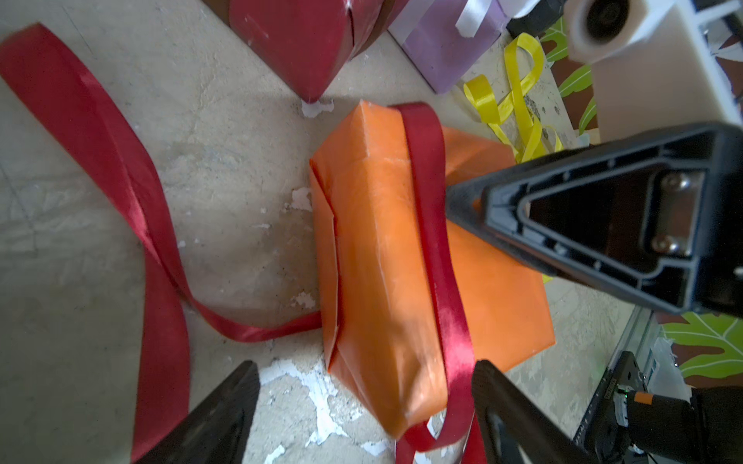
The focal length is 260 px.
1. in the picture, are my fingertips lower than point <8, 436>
No
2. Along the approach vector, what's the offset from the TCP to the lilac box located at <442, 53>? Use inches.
9.3 inches
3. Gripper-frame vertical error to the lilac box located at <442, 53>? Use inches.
Up: 4.6 inches
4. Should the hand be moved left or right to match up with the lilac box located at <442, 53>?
Right
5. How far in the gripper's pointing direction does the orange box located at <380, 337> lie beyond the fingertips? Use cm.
1.5 centimetres
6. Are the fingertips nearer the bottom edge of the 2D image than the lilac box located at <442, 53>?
Yes
